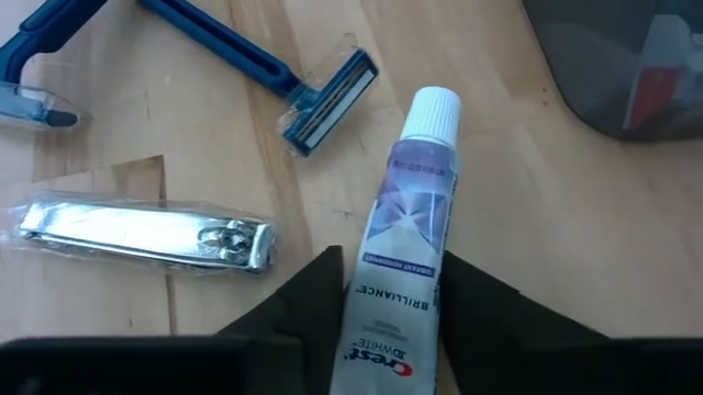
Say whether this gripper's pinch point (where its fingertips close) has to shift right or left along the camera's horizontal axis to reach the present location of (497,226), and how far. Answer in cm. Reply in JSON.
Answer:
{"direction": "right", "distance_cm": 3.7}

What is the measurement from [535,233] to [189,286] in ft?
0.366

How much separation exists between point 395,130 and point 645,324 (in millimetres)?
100

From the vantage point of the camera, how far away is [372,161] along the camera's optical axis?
12.5 cm

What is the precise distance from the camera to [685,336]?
107mm

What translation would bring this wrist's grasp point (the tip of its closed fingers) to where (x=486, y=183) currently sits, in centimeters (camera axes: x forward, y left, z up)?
(1.4, -3.6, 2.5)

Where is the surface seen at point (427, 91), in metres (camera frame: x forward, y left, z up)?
(0.110, -0.023, 0.034)

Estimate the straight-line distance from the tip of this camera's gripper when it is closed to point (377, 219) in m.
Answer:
0.021

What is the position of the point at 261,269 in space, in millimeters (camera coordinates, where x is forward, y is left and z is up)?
(101, 26, -20)

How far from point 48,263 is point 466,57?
0.539 ft

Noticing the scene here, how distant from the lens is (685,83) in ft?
0.352

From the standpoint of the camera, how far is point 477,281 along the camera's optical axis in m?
0.082

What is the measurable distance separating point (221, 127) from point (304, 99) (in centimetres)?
3.6

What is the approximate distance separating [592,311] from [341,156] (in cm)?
9.4

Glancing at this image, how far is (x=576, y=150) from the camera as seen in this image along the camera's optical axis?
0.130m

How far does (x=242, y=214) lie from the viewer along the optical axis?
117 mm

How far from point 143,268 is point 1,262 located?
0.141 ft

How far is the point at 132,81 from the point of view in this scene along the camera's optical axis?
135 mm

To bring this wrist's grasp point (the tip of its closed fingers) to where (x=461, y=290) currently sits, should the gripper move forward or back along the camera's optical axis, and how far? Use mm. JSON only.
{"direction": "back", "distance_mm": 28}

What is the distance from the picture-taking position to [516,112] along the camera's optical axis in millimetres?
135

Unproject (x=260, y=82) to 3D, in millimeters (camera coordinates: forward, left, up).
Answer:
(133, 35, 44)

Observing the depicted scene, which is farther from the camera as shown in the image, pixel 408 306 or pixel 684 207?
pixel 684 207

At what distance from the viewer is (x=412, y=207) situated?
0.093 metres

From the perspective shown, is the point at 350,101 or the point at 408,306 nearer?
the point at 408,306

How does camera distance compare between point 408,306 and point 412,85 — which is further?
point 412,85
